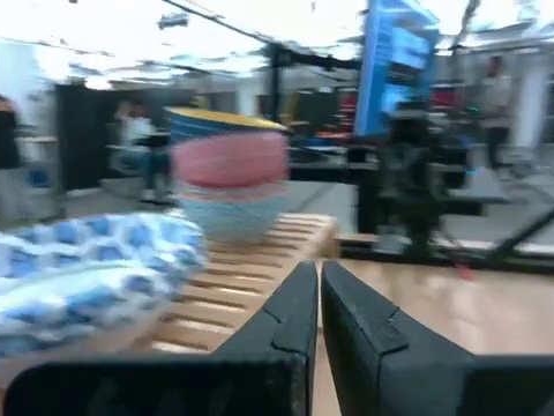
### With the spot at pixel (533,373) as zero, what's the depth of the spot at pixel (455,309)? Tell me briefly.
Around 53.8 cm, I think.

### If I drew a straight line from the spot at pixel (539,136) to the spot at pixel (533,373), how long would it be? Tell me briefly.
Around 525.3 cm, point to point.

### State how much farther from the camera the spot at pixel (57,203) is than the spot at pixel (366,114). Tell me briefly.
Around 334.8 cm, I think.

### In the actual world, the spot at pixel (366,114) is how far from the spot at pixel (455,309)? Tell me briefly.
Somewhere around 60.0 cm.

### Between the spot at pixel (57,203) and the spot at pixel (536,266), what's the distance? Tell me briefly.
Looks like 476.5 cm.

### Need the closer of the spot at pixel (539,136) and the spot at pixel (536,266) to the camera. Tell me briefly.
The spot at pixel (536,266) is the nearer one.

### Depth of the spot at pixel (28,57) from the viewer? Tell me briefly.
Roughly 411.1 cm.

